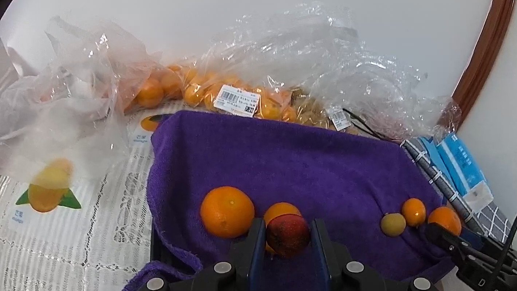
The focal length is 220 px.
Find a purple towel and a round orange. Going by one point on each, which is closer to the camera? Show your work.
Purple towel: at (346, 180), depth ≈ 27.1 cm
Round orange: at (227, 211), depth ≈ 15.1 cm
Depths: 15.1 < 27.1
Closer to the camera: round orange
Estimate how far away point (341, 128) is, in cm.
33.6
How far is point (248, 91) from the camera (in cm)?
29.9
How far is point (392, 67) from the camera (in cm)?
34.6
